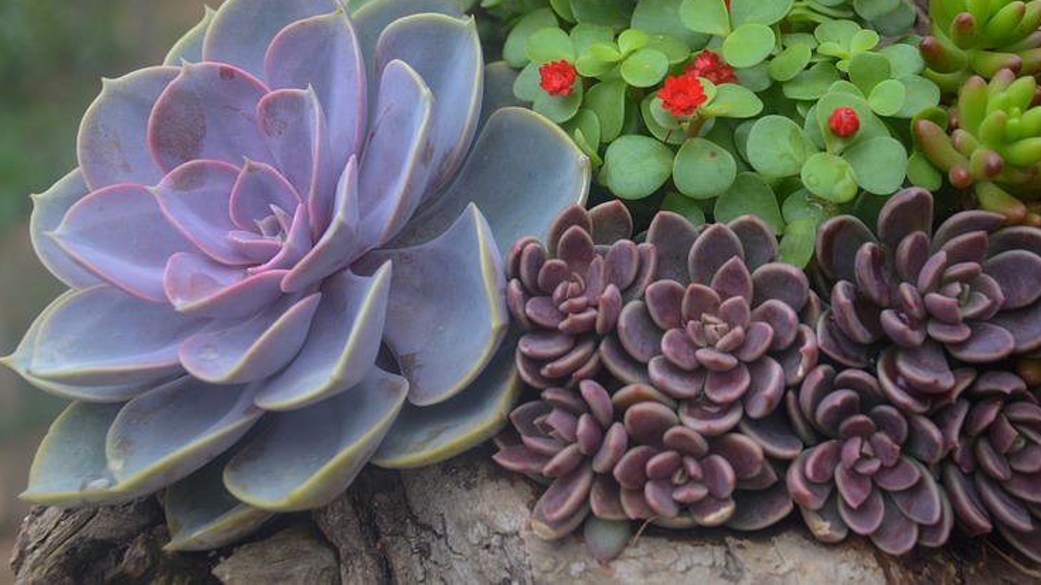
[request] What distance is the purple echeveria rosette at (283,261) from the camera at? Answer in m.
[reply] 0.335 m
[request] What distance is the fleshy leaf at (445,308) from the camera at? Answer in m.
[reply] 0.343 m
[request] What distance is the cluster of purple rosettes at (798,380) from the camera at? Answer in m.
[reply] 0.326 m
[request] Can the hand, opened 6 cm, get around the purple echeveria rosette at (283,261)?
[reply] No
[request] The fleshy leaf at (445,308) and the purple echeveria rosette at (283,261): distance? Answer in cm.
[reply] 3.9 cm
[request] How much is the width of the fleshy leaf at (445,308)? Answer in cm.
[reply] 3.7 cm
